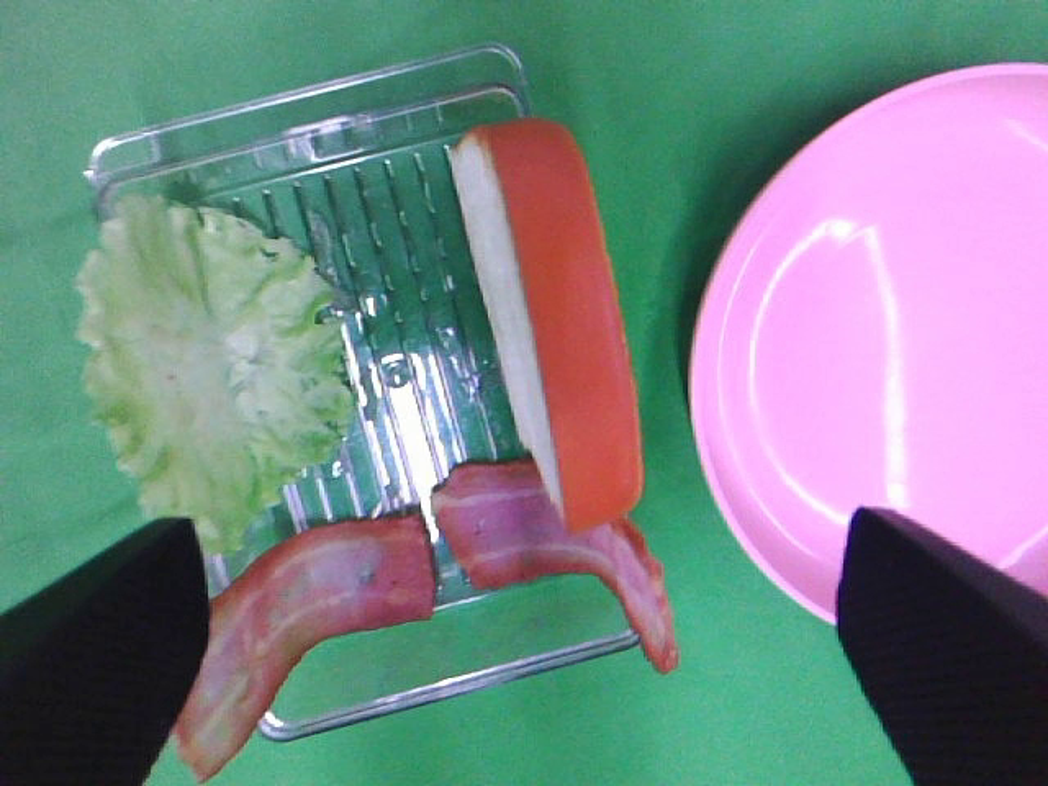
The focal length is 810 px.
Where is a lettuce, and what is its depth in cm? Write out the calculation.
Position in the image: (220, 393)
Edge pixels: (187, 207), (242, 538)
Apparent size = sqrt((242 - 187)^2 + (538 - 207)^2) = 336 px
Real size ≈ 11.5 cm
Depth = focal length * real size / apparent size = 810 * 11.5 / 336 = 27.7 cm
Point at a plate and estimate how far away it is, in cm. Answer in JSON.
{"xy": [871, 344], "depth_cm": 30.5}
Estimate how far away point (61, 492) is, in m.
0.302
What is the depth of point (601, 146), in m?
0.294
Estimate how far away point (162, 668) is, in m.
0.107
